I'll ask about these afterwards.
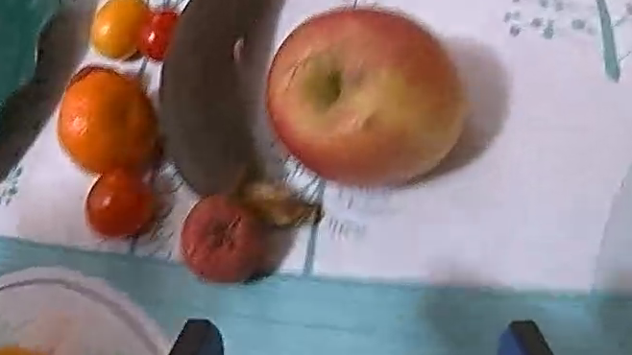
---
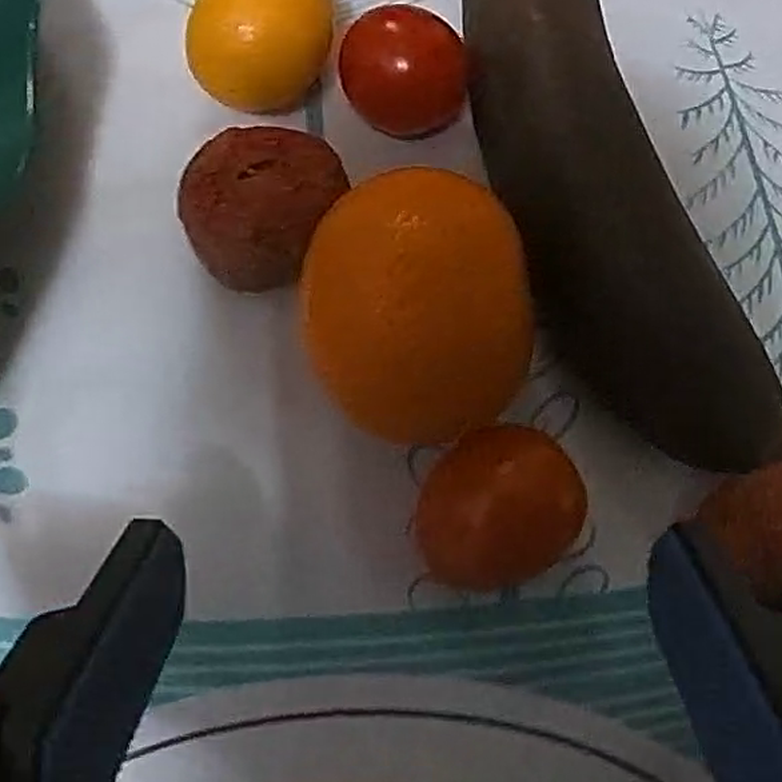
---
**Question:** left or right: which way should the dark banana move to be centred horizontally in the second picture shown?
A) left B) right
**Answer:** A

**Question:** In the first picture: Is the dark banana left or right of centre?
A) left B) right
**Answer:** A

